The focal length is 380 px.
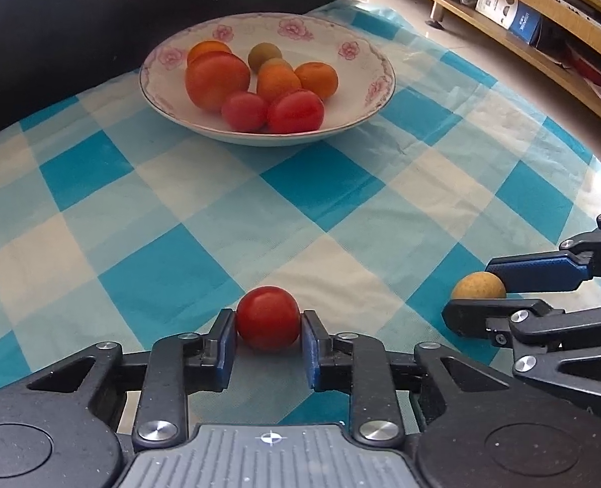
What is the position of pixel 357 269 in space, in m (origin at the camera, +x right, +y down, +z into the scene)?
(0.028, 0.012, 0.184)

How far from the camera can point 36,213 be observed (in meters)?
0.18

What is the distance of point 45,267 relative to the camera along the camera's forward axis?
0.16 metres

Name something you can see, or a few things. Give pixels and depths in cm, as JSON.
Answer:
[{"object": "blue checked cloth", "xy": [80, 215], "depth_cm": 18.4}, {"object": "tan fruit", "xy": [479, 286], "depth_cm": 15.4}, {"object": "red cherry tomato", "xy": [268, 318], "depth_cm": 13.5}, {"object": "white floral bowl", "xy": [367, 60], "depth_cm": 25.4}]

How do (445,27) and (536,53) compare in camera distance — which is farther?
(445,27)

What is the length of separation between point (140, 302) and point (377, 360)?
11.5cm

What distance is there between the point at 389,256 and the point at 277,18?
22.5 centimetres

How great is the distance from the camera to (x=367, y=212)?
205 mm

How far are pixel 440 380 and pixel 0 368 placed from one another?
0.590 ft

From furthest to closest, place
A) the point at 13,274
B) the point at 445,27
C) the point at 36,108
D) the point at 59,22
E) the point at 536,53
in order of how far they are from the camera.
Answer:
1. the point at 445,27
2. the point at 536,53
3. the point at 36,108
4. the point at 59,22
5. the point at 13,274

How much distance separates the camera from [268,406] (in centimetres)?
14.2

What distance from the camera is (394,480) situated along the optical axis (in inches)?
2.04

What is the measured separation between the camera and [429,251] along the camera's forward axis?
193mm

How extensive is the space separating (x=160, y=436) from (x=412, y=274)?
151 mm

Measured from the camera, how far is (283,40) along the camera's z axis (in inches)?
11.09

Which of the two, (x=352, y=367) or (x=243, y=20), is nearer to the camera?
(x=352, y=367)

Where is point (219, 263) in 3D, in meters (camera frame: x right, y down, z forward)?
(-0.039, 0.009, 0.178)

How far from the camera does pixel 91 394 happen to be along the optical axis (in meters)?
0.07
